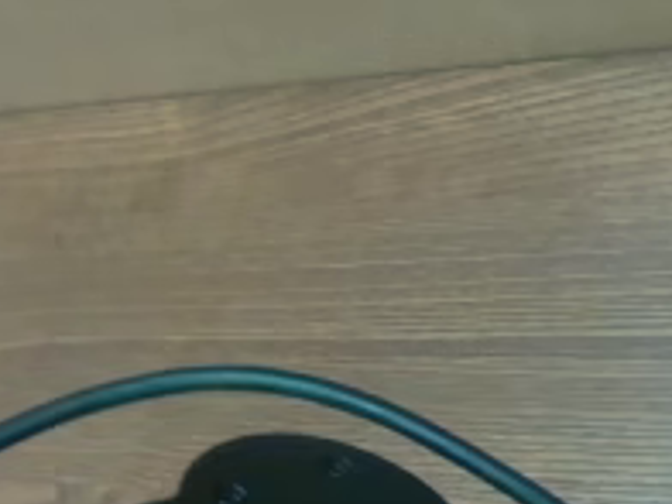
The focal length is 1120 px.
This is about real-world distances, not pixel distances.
**Question:** From the point at (348, 101), how far is the point at (550, 300)? Answer in a sentence.
**Answer:** I get 0.193 m.

**Question:** What depth does the camera see the point at (46, 248) at? Answer in a sentence.
**Answer:** It's about 0.751 m away.

**Question:** How far from the point at (502, 293) is the point at (224, 156)? Tell me briefly.
**Answer:** Around 0.218 m, point to point.

